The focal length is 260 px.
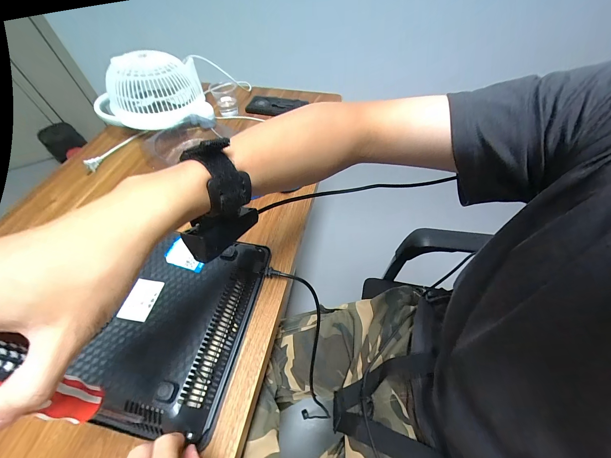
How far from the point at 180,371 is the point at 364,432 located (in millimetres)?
312

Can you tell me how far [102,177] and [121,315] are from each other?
1.505 ft

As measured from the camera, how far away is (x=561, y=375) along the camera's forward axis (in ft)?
0.631

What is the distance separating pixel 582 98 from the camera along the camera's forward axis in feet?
0.669

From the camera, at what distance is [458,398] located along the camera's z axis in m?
0.298

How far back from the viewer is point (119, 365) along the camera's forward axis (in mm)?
306

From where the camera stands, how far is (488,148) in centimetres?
23.8

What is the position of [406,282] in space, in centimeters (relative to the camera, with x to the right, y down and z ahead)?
(28.0, 14.9, 71.3)

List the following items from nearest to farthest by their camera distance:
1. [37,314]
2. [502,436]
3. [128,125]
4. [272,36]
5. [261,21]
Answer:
[37,314] → [502,436] → [261,21] → [272,36] → [128,125]

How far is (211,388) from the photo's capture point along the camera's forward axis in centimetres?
31.4

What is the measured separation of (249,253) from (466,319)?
0.315 metres

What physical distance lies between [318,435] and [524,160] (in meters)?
1.049

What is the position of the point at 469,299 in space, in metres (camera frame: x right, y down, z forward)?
(0.213, 0.091, 0.335)

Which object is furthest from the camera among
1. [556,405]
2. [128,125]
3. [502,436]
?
[128,125]

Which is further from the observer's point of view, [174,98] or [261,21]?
[174,98]

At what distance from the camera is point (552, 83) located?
217 mm

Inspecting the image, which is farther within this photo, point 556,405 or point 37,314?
point 556,405

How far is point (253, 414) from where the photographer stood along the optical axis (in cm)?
39.4

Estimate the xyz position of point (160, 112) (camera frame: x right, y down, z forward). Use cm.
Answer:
(-36.0, -28.9, 64.2)

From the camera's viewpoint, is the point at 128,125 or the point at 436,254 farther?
the point at 128,125

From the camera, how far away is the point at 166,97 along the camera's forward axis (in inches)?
25.20

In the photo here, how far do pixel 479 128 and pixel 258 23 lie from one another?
0.421 metres

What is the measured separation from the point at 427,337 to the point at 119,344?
1.544 ft
